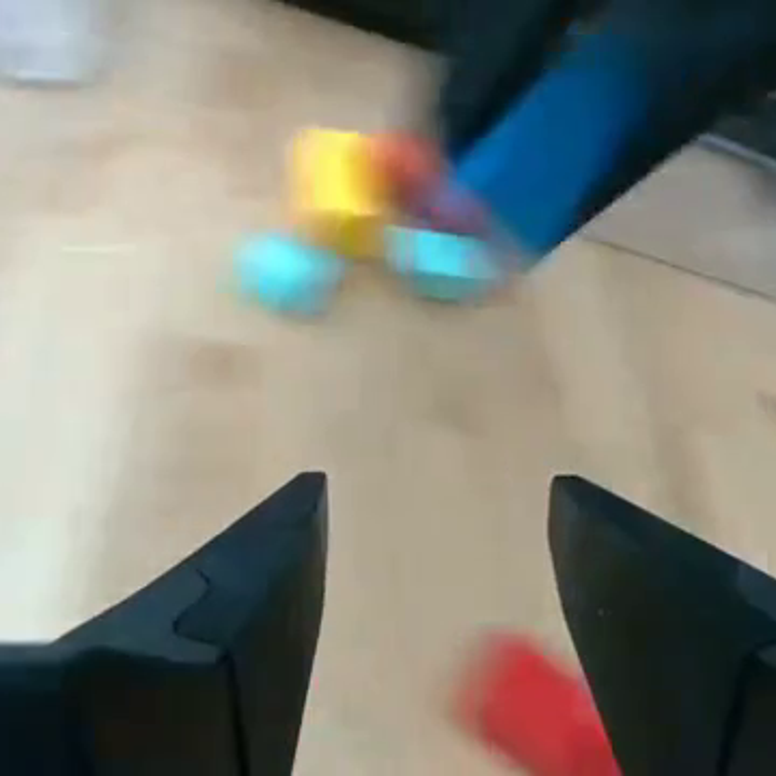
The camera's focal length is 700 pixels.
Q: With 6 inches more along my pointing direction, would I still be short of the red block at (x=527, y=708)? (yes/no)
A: no
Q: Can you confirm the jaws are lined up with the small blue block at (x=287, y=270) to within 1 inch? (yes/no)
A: no
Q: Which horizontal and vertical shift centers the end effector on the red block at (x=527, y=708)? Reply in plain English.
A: Correction is 1.4 inches right and 4.2 inches down.
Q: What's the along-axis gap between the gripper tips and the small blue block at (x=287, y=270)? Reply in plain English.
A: 7.6 inches from the fingertips.
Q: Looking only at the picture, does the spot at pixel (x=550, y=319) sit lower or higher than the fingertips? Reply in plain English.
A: The spot at pixel (x=550, y=319) is higher in the picture.
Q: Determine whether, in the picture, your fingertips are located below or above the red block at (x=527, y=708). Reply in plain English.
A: The fingertips appear above the red block at (x=527, y=708) in the picture.
